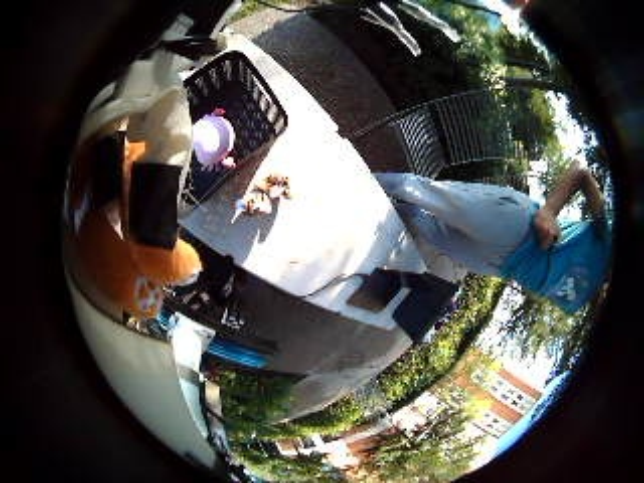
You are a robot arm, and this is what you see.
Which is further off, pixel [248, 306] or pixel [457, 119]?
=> pixel [248, 306]
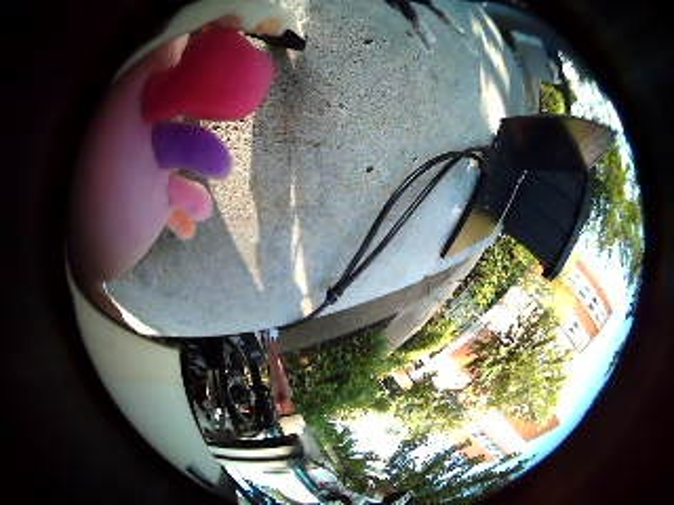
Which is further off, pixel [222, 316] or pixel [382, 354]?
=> pixel [382, 354]
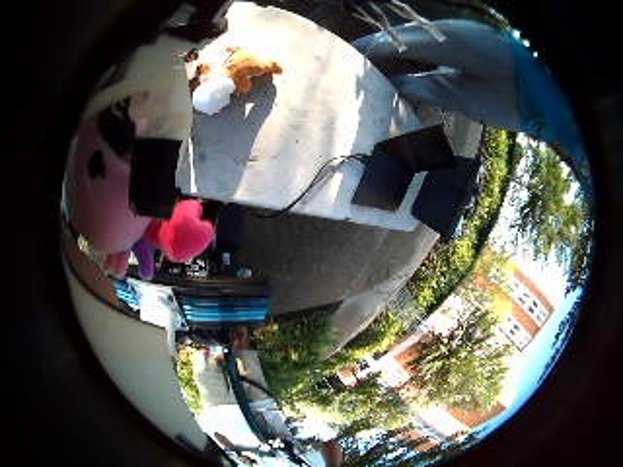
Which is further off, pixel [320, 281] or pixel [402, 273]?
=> pixel [402, 273]
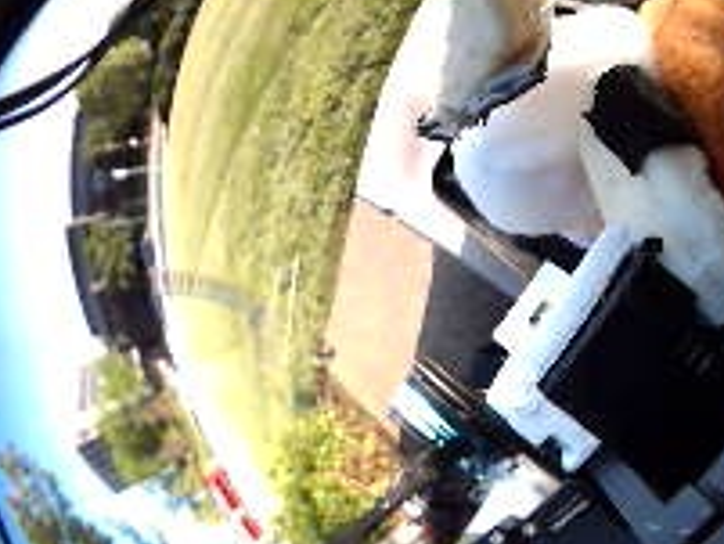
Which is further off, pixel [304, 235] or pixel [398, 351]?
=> pixel [304, 235]
